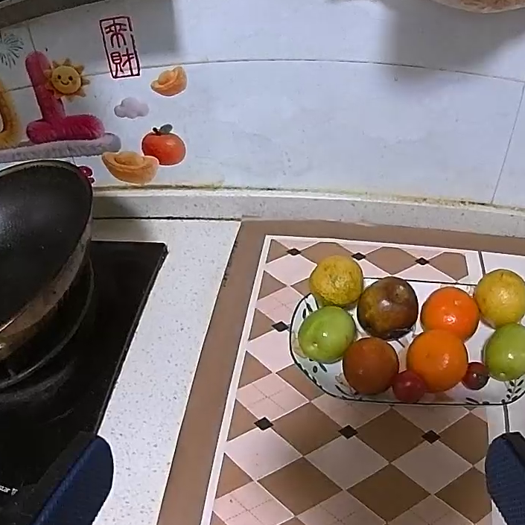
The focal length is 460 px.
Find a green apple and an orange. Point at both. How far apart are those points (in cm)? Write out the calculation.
Green apple: at (510, 345), depth ~ 42.0 cm
Orange: at (436, 355), depth ~ 41.6 cm
Difference across the image ~ 8.2 cm
Depth difference = 42.0 - 41.6 = 0.4 cm
Distance = sqrt(difference across the image**2 + depth difference**2) = sqrt(8.2**2 + 0.4**2) = 8.2 cm
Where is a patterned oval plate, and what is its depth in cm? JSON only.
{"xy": [328, 375], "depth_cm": 45.6}
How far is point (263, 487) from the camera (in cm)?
39.6
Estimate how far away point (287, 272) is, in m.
0.561
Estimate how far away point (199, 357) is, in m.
0.488
